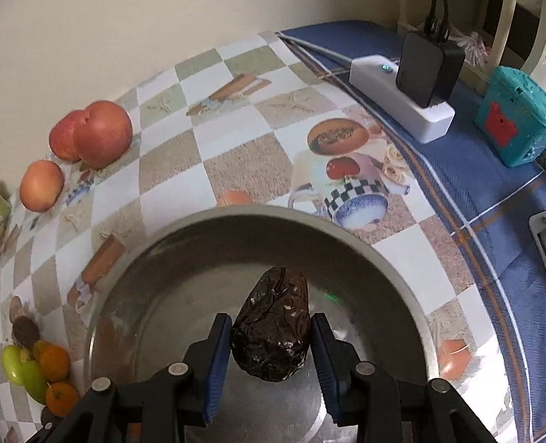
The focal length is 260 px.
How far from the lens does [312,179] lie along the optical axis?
194 millimetres

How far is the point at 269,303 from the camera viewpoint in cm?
10.7

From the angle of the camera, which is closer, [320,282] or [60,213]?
[320,282]

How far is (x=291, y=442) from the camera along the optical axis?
0.120 meters

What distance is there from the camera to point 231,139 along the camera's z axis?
22.1cm

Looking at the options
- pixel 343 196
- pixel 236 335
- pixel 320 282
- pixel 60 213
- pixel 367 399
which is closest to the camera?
pixel 367 399

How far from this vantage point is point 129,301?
16.2 cm

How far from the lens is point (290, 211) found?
156 millimetres

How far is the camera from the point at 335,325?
0.493ft

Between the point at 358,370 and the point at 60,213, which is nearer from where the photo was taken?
the point at 358,370

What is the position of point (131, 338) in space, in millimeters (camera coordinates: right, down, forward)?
(-108, 85, 160)

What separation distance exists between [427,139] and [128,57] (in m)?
0.406

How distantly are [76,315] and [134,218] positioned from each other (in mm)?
114

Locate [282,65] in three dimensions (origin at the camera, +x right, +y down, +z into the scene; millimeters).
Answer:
(13, -199, 285)

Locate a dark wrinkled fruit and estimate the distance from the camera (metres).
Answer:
(272, 330), 0.096 metres

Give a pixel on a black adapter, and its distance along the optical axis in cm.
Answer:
[417,79], 17.1 cm

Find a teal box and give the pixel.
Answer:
(518, 117)

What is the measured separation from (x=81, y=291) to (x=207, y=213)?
15.8 centimetres

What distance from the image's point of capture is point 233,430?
12.9cm

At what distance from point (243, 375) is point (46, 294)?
0.796 ft
